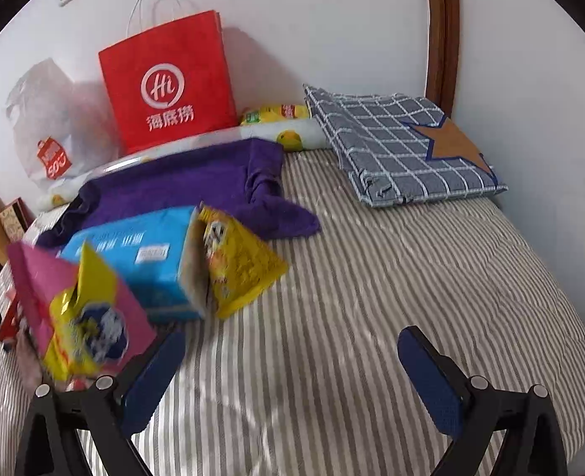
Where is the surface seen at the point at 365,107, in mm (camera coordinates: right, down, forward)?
(136, -247, 426)

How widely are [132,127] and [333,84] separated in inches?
16.74

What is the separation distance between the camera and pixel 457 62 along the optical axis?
1.265 feet

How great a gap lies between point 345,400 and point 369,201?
202 mm

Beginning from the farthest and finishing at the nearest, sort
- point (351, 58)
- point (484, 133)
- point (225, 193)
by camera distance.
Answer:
point (351, 58) > point (484, 133) > point (225, 193)

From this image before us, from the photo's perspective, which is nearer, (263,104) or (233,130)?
(233,130)

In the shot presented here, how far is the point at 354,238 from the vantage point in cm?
25.0

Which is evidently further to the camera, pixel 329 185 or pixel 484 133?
pixel 484 133

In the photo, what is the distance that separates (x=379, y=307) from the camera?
0.618ft

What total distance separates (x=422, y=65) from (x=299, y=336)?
638mm

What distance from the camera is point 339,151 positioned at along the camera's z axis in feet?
1.113

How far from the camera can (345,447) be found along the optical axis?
0.371 ft

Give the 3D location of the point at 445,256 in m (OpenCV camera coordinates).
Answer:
(0.154, 0.016, 0.225)

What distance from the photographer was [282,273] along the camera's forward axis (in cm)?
22.1

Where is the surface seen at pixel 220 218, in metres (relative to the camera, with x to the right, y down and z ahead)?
(-0.050, -0.014, 0.175)

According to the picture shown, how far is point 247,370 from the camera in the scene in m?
0.156

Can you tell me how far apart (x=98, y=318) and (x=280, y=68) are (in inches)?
21.11

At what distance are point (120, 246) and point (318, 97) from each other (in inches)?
14.20

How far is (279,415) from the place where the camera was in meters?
0.132

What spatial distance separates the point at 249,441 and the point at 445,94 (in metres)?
0.694

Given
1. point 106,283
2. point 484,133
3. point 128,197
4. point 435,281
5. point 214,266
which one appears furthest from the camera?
point 484,133

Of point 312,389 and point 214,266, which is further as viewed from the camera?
point 214,266

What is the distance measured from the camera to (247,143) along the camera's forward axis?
385 mm
